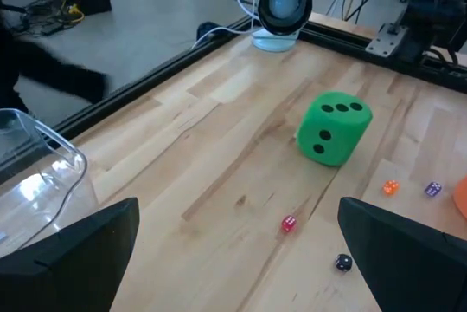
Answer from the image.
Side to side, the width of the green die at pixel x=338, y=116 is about 76 mm.
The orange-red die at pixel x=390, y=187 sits 382 mm from the camera.
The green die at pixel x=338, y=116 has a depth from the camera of 370 mm.
